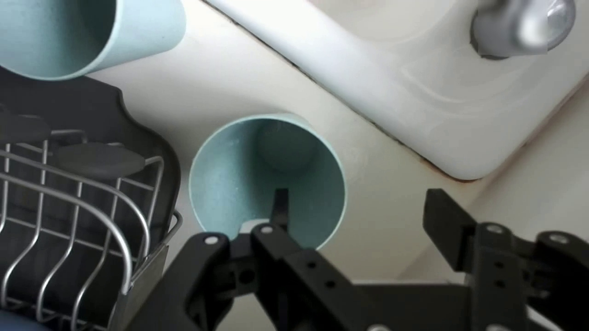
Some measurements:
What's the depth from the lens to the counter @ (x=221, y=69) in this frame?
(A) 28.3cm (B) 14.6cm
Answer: (A) 28.3cm
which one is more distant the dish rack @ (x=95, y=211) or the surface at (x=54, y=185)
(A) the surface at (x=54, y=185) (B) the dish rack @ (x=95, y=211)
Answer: (A) the surface at (x=54, y=185)
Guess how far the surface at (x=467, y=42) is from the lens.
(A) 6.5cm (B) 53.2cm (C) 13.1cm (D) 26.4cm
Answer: (D) 26.4cm
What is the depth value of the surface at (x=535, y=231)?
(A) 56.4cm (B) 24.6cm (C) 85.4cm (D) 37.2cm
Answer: (B) 24.6cm
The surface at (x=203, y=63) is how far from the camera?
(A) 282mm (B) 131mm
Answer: (A) 282mm
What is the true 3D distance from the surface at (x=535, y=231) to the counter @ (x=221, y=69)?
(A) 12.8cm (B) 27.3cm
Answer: (B) 27.3cm
